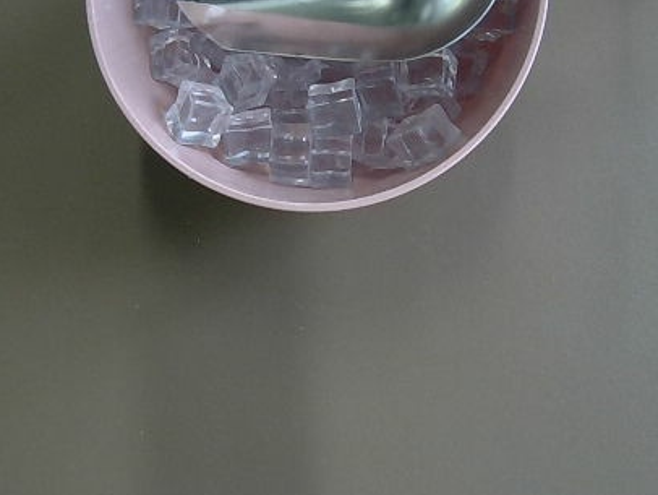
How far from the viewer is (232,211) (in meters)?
0.41

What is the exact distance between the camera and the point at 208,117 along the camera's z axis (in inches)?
13.64

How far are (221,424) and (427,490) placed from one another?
0.12 meters

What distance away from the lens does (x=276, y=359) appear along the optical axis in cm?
40.7

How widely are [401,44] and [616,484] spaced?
0.25 meters

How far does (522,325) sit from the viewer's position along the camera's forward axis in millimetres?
399

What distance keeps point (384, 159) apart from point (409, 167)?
0.01 m

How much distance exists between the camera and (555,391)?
397 mm

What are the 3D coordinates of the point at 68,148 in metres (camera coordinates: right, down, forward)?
(-0.145, -0.055, 0.418)

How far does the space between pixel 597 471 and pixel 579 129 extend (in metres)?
0.18

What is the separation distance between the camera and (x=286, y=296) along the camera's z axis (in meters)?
0.41

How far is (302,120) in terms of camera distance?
0.35 metres

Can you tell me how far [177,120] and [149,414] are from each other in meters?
0.17

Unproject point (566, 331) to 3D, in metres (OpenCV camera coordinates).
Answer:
(0.125, 0.044, 0.397)

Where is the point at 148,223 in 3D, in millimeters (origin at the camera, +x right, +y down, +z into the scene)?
(-100, -13, 414)

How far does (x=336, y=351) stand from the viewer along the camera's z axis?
405mm

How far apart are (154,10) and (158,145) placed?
0.07 metres

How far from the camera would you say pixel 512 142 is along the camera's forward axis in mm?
402
